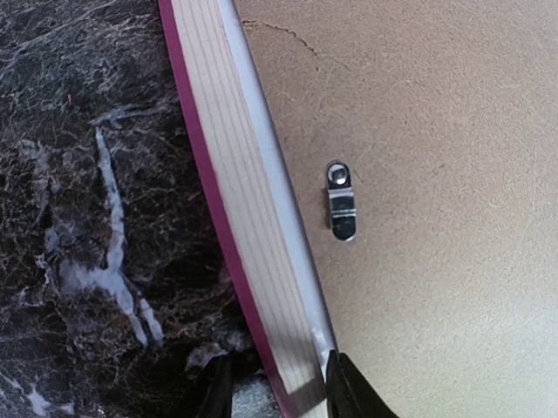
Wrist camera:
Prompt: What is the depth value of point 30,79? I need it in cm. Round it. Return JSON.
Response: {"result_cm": 7}

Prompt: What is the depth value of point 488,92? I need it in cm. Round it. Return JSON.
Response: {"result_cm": 12}

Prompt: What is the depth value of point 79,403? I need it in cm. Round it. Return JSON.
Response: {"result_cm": 7}

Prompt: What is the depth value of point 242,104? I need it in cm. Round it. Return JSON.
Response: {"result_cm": 9}

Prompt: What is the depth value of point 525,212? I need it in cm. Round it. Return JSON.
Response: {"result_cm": 13}

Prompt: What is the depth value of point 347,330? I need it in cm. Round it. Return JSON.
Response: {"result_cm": 11}

